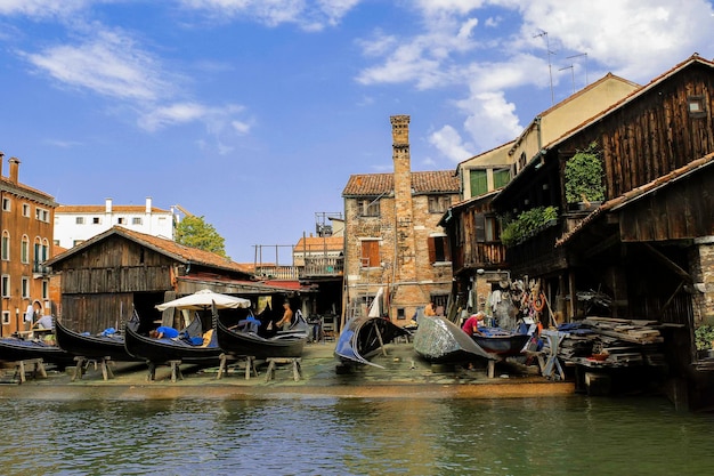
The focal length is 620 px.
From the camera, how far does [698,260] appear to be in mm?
9688

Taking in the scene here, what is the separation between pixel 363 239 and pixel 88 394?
20667 mm

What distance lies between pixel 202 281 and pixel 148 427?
45.0 feet

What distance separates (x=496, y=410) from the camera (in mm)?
11023

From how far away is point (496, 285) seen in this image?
2434 centimetres

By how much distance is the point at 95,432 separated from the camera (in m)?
9.96

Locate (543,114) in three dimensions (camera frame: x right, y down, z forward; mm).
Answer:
(6316, -4172, 20828)

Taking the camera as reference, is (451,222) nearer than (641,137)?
No

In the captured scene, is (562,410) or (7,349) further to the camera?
(7,349)

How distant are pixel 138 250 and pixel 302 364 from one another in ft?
33.6

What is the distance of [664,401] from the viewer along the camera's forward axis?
36.4 ft

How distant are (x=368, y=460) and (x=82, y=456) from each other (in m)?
3.94

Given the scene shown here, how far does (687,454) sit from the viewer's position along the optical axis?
7598mm

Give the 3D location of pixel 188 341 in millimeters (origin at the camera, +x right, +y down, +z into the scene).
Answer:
(-4479, 2764, 16375)

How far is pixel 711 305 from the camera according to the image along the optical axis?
9.41m

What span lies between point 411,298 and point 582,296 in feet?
58.7

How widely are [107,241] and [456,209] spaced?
14199 millimetres

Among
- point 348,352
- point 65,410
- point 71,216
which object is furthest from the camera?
point 71,216

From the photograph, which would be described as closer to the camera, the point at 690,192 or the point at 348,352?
the point at 690,192

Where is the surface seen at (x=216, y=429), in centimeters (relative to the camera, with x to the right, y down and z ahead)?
(-229, 311, 998)

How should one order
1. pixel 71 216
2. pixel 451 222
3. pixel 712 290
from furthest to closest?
pixel 71 216, pixel 451 222, pixel 712 290

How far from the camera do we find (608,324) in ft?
36.6

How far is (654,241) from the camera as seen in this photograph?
33.0 feet
